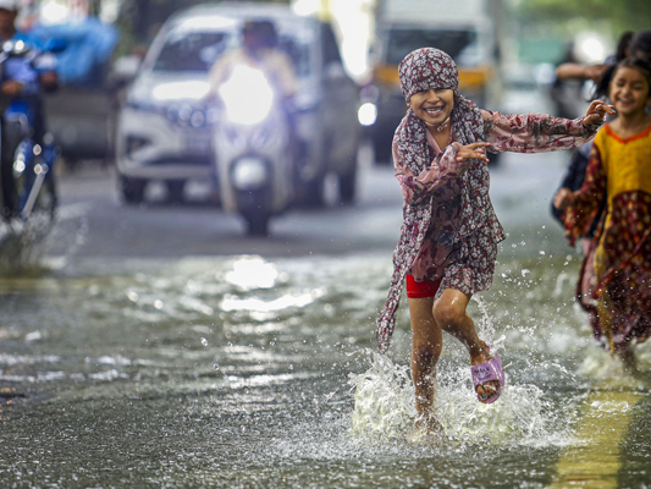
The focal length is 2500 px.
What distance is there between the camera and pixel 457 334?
28.4 feet

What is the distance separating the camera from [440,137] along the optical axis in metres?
8.79

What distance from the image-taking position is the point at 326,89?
2741cm

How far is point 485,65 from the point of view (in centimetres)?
4229

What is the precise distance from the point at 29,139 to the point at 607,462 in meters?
11.0

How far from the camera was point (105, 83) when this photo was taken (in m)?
39.1

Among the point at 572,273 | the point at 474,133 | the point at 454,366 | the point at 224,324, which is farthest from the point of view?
the point at 572,273

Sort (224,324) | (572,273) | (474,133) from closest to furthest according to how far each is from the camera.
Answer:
(474,133) → (224,324) → (572,273)

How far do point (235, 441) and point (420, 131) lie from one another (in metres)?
1.32

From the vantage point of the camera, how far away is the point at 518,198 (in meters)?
30.9

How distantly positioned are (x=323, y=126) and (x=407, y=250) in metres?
18.5

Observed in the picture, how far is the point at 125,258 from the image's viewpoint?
20.0 m

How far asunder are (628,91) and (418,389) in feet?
8.14

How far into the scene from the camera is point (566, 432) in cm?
903

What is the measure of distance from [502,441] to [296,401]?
5.47 ft

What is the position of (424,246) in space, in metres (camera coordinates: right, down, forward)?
(0.35, 0.01, 8.82)

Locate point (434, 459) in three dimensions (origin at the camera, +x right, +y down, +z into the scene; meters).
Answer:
(0.36, 0.72, 8.35)

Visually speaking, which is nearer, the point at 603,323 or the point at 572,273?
the point at 603,323

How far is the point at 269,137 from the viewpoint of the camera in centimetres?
2263

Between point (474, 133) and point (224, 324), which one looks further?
point (224, 324)

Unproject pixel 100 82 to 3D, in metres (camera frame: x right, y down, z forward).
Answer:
(-3.61, -2.60, 40.09)

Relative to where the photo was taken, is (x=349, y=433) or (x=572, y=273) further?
(x=572, y=273)

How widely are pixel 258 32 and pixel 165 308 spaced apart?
9.00 metres
